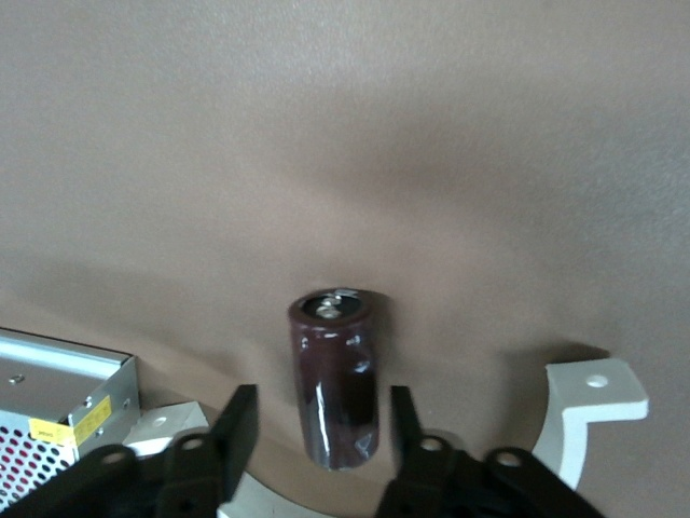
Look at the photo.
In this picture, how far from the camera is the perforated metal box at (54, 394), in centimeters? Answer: Roughly 16.7 centimeters from the viewpoint.
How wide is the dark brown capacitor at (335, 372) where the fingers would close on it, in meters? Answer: Roughly 0.029 meters.
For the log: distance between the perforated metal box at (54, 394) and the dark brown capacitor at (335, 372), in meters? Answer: About 0.119 meters, straight-line.
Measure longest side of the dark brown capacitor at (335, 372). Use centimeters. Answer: I make the dark brown capacitor at (335, 372) about 6.4 centimeters.
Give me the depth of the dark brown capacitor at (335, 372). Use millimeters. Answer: Roughly 137 millimeters.
